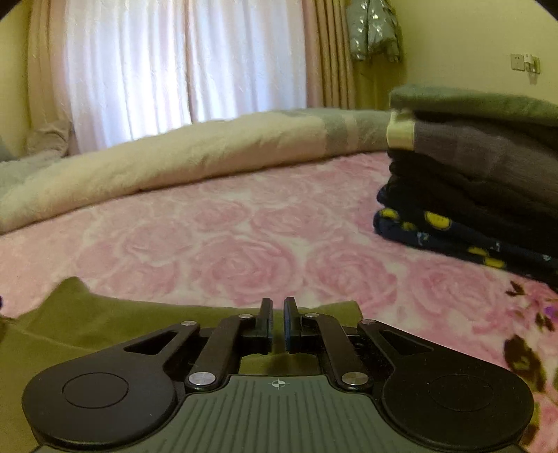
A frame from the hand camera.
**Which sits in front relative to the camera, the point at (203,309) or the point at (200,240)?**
the point at (203,309)

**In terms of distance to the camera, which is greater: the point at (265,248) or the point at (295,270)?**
the point at (265,248)

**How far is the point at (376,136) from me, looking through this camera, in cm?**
65.2 centimeters

